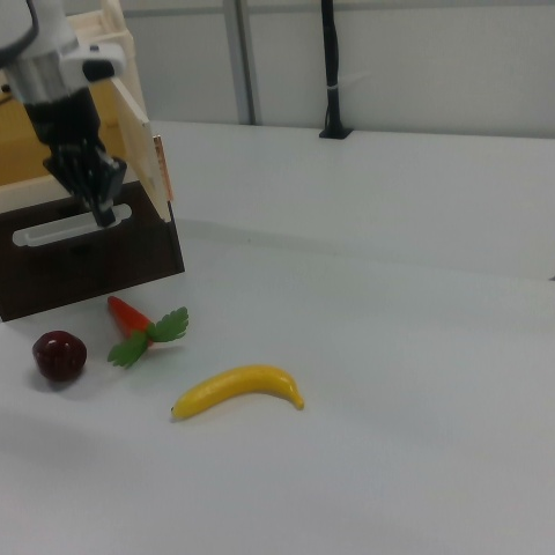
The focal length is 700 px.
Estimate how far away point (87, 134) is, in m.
0.80
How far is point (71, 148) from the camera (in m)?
0.82
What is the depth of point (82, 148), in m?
0.81
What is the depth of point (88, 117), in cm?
79.5
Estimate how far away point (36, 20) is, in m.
0.71
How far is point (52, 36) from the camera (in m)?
0.73
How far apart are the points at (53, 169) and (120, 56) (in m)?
0.18
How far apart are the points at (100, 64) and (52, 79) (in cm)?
5.3
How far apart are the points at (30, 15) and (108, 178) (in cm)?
19.7
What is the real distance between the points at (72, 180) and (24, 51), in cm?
17.3
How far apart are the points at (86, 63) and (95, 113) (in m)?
0.07
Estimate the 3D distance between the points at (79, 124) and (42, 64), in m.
0.08
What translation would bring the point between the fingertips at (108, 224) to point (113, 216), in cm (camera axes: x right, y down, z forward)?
1.0, -0.9, -1.3
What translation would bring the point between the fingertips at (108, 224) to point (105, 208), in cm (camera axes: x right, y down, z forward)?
0.3, -1.8, -2.6
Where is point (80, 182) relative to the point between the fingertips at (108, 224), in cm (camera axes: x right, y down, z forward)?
-2.5, -4.9, -4.2
